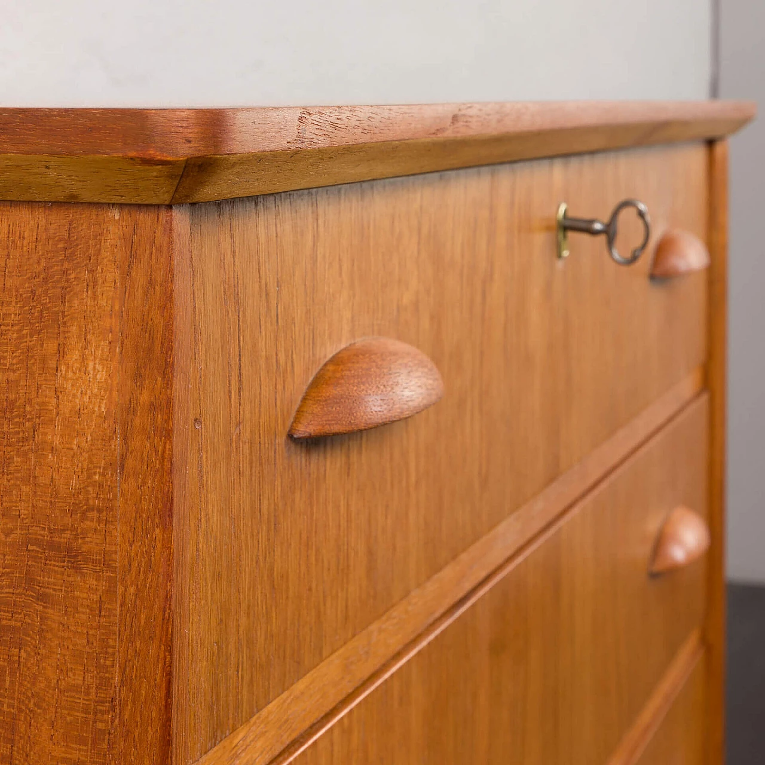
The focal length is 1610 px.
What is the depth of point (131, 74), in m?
0.69
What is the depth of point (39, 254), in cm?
60.5
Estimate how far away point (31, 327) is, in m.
0.61
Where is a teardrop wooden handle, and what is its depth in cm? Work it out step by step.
Pixel: (367, 388)
Endpoints: (292, 420), (433, 363)
Size in pixels = sqrt((433 - 292)**2 + (420 - 363)**2) = 152 px
Actual size ~ 6.5 cm
Distance = focal length * actual size / size in pixels = 1610 * 6.5 / 152 = 68.8 cm
